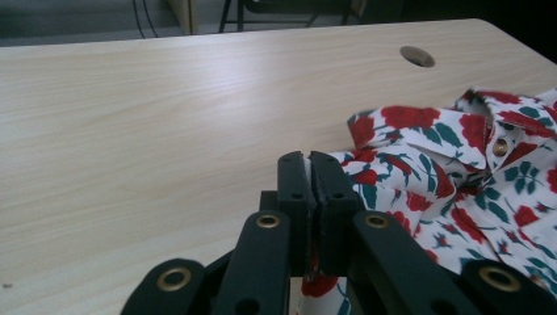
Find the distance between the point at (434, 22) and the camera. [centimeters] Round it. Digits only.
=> 47
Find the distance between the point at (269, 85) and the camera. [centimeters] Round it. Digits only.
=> 29
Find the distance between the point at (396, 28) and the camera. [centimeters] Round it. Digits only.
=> 43
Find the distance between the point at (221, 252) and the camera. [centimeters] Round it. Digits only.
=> 18
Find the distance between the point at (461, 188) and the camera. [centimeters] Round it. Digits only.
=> 21
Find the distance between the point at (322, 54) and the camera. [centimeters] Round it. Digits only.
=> 35
